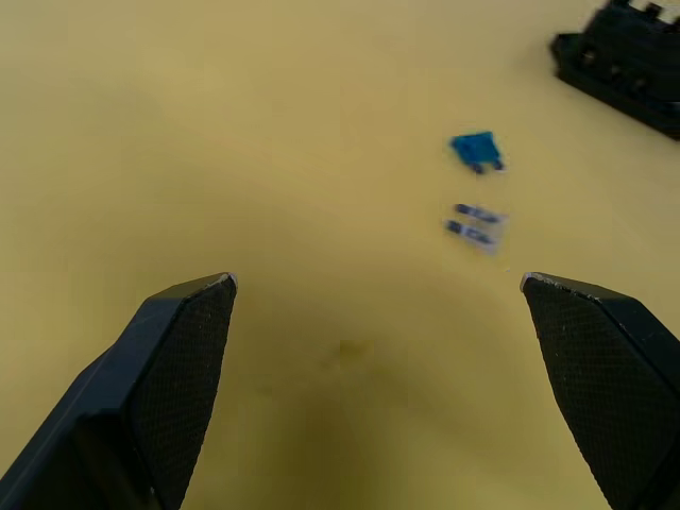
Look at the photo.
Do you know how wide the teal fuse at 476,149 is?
17 mm.
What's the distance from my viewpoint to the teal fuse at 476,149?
171 mm.
